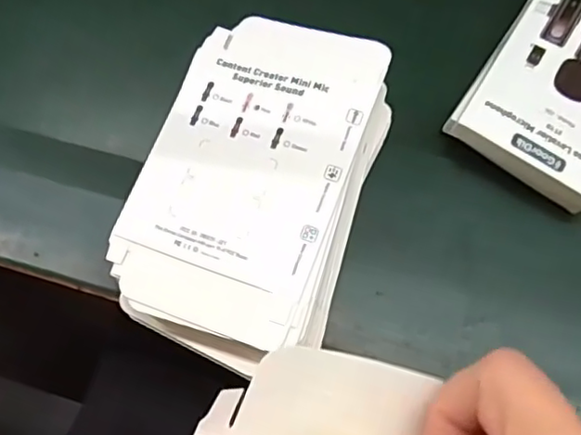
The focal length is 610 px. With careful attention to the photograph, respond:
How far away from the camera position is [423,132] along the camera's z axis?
0.425 meters

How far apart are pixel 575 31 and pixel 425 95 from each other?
0.329ft

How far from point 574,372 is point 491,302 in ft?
0.202

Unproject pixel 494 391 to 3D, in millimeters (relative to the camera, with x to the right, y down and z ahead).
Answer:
(63, 55, 194)

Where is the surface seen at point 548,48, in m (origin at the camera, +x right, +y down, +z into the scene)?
(0.164, -0.108, 0.407)

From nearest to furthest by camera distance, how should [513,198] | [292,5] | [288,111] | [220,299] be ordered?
[220,299] → [288,111] → [513,198] → [292,5]

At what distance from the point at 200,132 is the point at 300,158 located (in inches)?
2.55

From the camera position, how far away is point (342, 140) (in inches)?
14.19

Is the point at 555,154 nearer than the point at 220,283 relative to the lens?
No

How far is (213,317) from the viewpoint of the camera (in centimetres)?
33.1

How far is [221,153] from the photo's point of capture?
36.9 centimetres

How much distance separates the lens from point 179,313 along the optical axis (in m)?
0.335

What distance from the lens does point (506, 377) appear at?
19.4 cm

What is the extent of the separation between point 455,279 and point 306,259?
11.4cm

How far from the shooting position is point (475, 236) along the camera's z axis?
40.5 cm

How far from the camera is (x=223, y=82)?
1.258 ft

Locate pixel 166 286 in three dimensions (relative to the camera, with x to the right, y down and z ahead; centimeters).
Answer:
(-7.0, 3.9, 34.0)

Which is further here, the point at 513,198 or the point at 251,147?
the point at 513,198

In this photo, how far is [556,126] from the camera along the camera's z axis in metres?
0.390

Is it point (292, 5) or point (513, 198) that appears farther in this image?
point (292, 5)

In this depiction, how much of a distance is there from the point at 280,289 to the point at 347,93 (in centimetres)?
12.5

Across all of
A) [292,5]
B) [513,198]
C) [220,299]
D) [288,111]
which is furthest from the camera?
[292,5]

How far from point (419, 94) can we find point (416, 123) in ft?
0.082
